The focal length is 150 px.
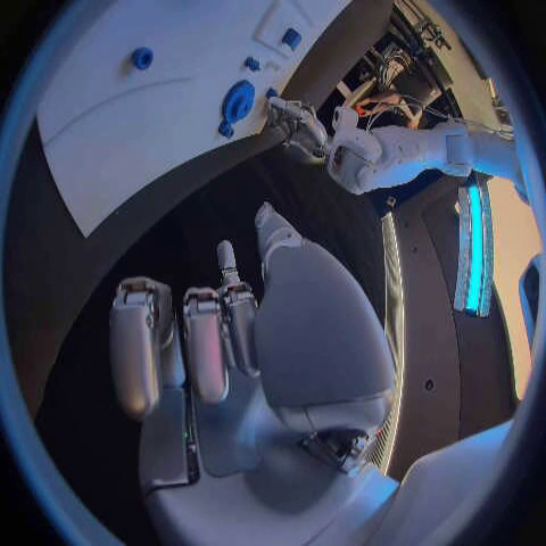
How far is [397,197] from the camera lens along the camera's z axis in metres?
1.639

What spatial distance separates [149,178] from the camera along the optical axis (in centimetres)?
15.5

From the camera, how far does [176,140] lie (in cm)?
15.3

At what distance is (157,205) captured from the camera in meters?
0.219

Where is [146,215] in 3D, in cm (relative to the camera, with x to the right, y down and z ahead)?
(-20.6, -7.8, 20.6)

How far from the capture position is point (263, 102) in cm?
23.7

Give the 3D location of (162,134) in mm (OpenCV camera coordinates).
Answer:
(-123, -129, 126)

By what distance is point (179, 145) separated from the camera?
162 millimetres

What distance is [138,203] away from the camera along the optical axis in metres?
0.171

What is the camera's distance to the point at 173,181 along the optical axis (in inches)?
8.68

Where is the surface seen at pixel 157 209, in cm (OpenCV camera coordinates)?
(-19.9, -9.1, 22.7)

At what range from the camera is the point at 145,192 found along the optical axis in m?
0.173
